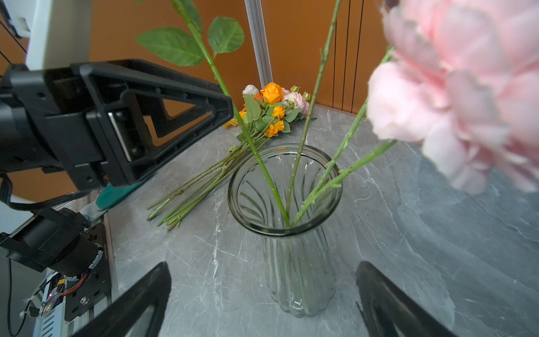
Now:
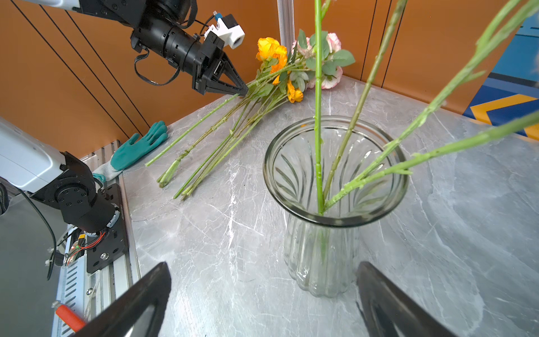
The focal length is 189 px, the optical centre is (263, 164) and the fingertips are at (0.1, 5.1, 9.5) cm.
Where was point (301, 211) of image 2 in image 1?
[259, 227]
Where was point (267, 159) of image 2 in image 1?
[232, 186]
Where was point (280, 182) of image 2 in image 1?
[244, 204]
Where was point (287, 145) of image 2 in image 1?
[250, 172]
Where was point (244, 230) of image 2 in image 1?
[229, 258]
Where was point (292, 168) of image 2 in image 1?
[257, 192]
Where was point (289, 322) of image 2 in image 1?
out of view
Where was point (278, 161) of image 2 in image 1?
[243, 187]
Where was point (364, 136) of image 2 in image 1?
[313, 158]
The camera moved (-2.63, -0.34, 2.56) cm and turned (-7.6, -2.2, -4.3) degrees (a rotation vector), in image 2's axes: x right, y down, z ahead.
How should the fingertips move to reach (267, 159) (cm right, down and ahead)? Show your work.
Match in image 1: (232, 186)
Lens distortion: small
Corrected for the turn = (232, 186) rotated by (7.6, 2.2, 4.3) degrees = (239, 159)
Disparity in x = 239 − 267 = -28 px
Pixels from centre = 239 − 263 = -24 px
Depth = (focal length × move right − pixels from centre × move ahead) ÷ disparity = (189 × (-2.63) − (-24) × 2.56) ÷ (-28) = (-497.07 − (-61.44)) ÷ (-28) = -435.63 ÷ (-28) = 15.6 cm
Right of the camera = (x − centre x) × depth ÷ focal length = (267 − 263) × 15.6 ÷ 189 = 0.3 cm
Down from the camera = (y − centre y) × depth ÷ focal length = (159 − 164) × 15.6 ÷ 189 = -0.4 cm
From the fingertips = (right, down, depth) − fingertips = (0.3, -0.4, 15.6) − (0.1, 5.1, 9.5) = (0.2, -5.5, 6.1) cm
Between the fingers? no
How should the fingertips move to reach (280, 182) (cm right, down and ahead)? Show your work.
Match in image 1: (244, 204)
Lens distortion: small
Corrected for the turn = (244, 204) rotated by (7.6, 2.2, 4.3) degrees = (250, 177)
Disparity in x = 250 − 280 = -30 px
Pixels from centre = 250 − 263 = -13 px
Depth = (focal length × move right − pixels from centre × move ahead) ÷ disparity = (189 × (-2.63) − (-13) × 2.56) ÷ (-30) = (-497.07 − (-33.28)) ÷ (-30) = -463.79 ÷ (-30) = 15.5 cm
Right of the camera = (x − centre x) × depth ÷ focal length = (280 − 263) × 15.5 ÷ 189 = 1.4 cm
Down from the camera = (y − centre y) × depth ÷ focal length = (182 − 164) × 15.5 ÷ 189 = 1.5 cm
From the fingertips = (right, down, depth) − fingertips = (1.4, 1.5, 15.5) − (0.1, 5.1, 9.5) = (1.3, -3.6, 6.0) cm
Between the fingers? no
